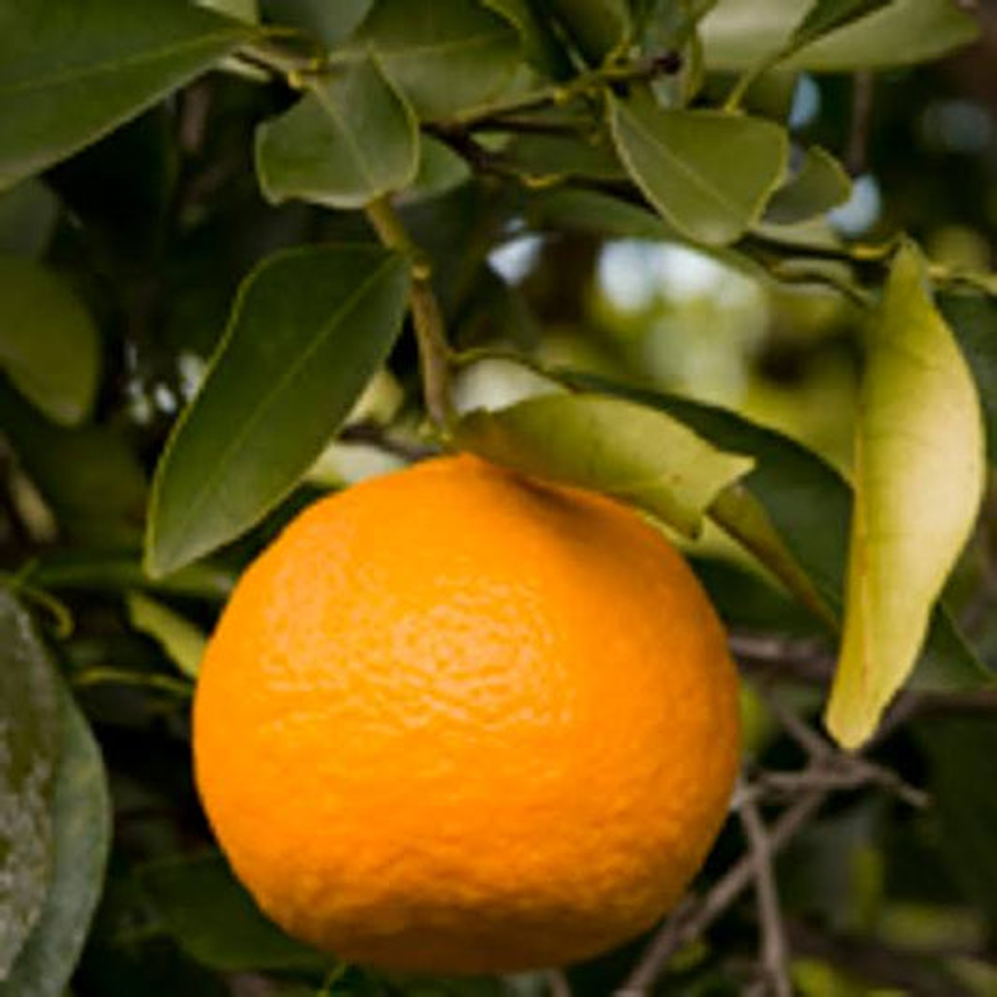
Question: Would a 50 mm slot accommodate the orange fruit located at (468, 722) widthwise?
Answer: No.

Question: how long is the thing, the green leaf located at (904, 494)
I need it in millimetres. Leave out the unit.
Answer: 62

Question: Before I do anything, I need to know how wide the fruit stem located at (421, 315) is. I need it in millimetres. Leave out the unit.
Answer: 4

